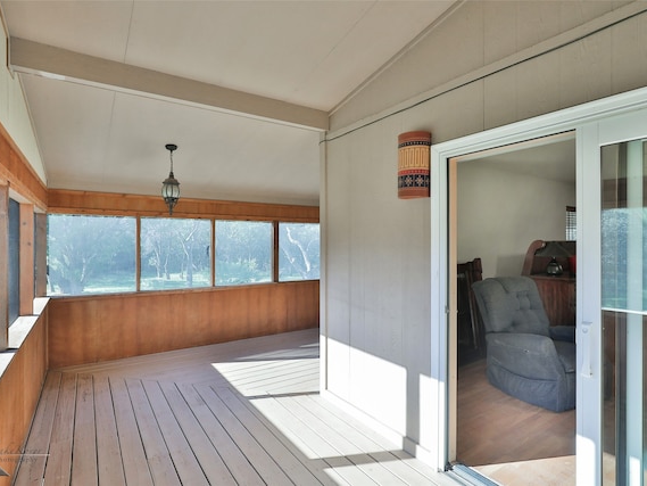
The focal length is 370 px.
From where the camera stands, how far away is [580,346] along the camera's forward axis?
1.68 meters

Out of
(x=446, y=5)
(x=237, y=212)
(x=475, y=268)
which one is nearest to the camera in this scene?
(x=446, y=5)

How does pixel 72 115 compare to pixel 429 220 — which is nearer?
pixel 429 220

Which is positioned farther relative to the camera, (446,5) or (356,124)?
(356,124)

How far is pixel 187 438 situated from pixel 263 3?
2.91 meters

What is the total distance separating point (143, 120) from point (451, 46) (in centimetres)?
253

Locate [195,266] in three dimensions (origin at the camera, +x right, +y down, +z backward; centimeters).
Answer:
(-184, 34, -530)

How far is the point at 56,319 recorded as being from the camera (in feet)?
14.0

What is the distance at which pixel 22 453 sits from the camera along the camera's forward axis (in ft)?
8.15

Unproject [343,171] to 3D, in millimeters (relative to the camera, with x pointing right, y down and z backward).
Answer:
(176, -620, -3223)

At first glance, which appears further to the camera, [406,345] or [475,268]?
[475,268]

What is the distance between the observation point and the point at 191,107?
3086 millimetres

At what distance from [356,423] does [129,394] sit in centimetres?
219

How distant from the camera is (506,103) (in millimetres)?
1977

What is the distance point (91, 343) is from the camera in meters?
4.46

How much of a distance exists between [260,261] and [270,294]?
55 cm

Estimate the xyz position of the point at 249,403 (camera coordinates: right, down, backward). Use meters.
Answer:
(-0.67, 1.45, -3.36)

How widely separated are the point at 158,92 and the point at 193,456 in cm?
249

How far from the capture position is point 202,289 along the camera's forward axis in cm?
531

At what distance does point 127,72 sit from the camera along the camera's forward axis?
96.5 inches

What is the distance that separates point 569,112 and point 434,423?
1.91 meters

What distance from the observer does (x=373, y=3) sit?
6.93 ft

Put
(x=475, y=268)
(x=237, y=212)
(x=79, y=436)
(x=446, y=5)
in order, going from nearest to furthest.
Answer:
(x=446, y=5), (x=79, y=436), (x=475, y=268), (x=237, y=212)
